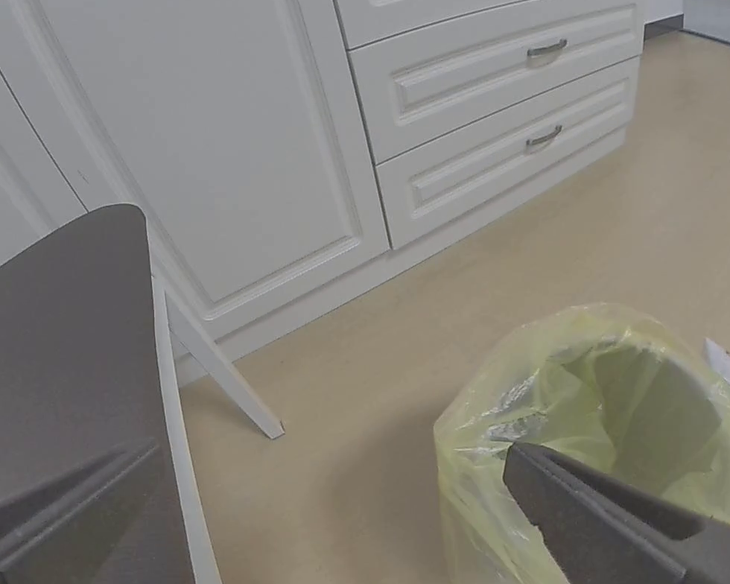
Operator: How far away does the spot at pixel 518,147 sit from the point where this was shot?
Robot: 0.719 m
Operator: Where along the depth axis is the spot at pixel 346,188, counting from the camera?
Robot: 0.589 m
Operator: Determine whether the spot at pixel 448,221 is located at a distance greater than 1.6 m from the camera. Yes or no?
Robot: No
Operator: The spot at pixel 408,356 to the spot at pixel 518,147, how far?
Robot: 0.465 m
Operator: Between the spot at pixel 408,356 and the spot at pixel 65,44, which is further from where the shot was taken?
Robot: The spot at pixel 408,356
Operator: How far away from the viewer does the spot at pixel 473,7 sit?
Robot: 0.494 m
